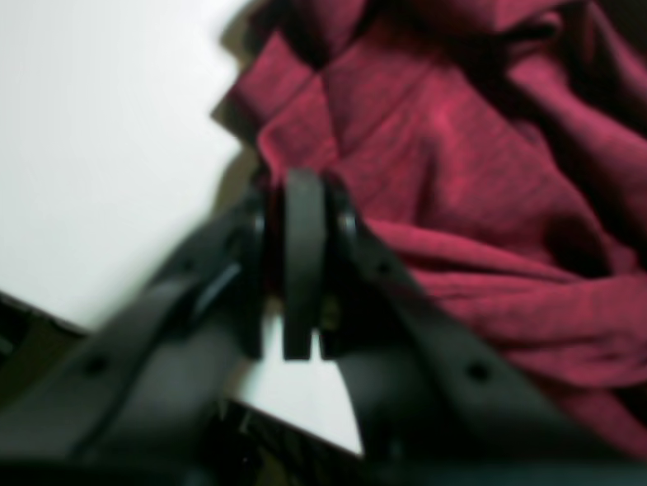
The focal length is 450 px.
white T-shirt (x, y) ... Not in view
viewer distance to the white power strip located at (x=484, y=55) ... Not visible
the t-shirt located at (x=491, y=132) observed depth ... 0.131 m
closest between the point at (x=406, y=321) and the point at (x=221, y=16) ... The point at (x=406, y=321)
